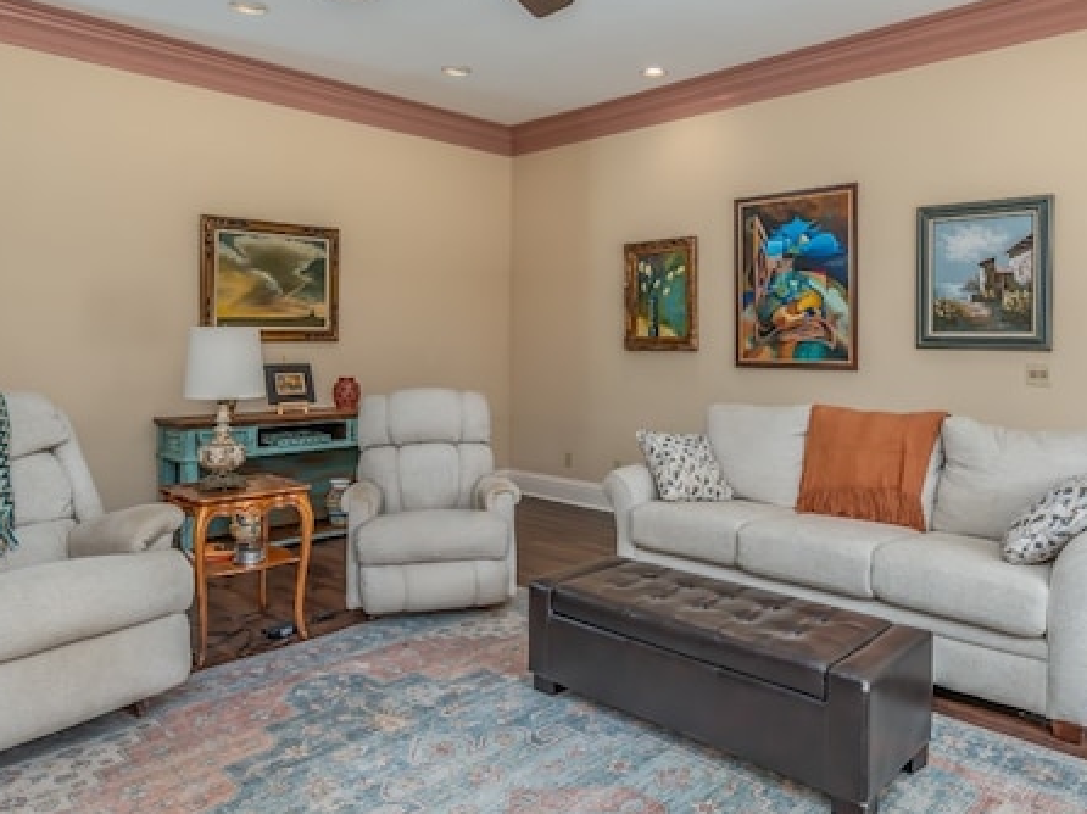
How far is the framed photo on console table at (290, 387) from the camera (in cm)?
522.5
